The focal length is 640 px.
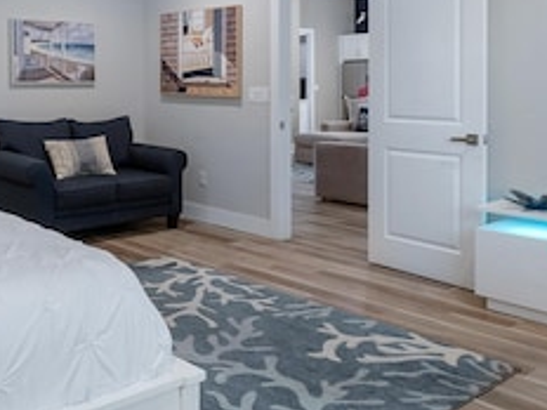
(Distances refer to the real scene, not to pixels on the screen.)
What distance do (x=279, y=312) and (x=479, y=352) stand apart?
95 centimetres

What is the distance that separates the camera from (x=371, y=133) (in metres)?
4.66

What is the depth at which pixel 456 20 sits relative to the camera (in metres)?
4.12

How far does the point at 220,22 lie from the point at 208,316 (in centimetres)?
280

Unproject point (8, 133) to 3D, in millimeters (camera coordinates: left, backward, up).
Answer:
(2153, -4906, 565)

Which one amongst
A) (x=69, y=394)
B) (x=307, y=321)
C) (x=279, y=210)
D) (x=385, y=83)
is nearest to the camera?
(x=69, y=394)

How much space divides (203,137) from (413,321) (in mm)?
2649

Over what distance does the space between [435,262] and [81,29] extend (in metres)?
3.43

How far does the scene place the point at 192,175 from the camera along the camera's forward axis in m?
5.91

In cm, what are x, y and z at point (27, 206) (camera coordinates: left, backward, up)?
(184, -461, -2)

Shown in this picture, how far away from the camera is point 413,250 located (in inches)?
178

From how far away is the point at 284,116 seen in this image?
5222 mm

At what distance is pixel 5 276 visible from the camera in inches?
68.0

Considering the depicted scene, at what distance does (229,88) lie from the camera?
5428 millimetres

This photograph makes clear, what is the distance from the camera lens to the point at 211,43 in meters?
5.49

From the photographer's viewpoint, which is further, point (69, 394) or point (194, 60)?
point (194, 60)

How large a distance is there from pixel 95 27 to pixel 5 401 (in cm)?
463

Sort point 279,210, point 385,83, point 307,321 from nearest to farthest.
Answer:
point 307,321, point 385,83, point 279,210

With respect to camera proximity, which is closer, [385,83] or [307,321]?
[307,321]

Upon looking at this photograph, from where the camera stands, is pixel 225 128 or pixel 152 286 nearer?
pixel 152 286

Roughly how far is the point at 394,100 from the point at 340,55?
270 inches

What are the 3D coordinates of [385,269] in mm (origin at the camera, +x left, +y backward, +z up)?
(-681, -4705, -387)

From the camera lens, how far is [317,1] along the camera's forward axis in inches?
417
